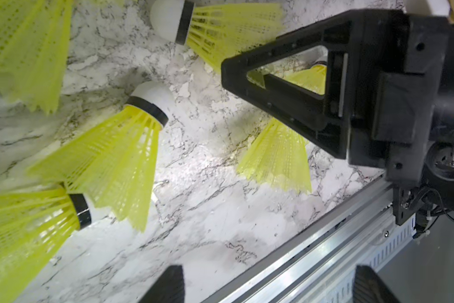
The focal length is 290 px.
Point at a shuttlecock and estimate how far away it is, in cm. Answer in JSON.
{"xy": [105, 163], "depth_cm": 13.9}
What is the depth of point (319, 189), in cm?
31.9
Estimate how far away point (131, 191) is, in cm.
14.5
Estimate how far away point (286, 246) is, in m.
0.300
